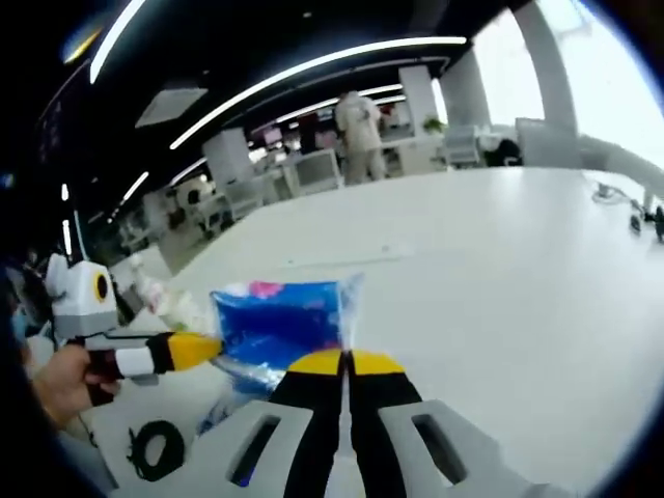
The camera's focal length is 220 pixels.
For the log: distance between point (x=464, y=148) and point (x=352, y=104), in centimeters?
159.5 centimeters.

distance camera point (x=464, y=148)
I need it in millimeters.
2403 millimeters.

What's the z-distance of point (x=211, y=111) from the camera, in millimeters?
3069 millimeters.

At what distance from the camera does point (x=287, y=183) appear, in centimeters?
353.6 centimeters.

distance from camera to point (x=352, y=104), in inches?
79.9 inches.

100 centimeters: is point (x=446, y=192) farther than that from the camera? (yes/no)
No.

